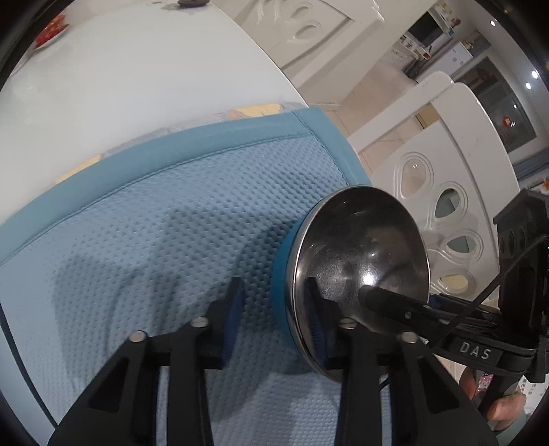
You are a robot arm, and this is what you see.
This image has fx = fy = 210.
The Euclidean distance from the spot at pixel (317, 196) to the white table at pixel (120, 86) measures 243 mm.
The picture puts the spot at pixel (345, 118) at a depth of 1381 mm.
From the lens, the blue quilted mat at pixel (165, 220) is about 125 mm away.
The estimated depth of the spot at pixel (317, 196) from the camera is 165 mm.
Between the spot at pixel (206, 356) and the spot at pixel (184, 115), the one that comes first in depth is the spot at pixel (206, 356).
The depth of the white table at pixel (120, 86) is 143 mm.
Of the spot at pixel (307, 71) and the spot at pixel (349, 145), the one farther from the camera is the spot at pixel (307, 71).
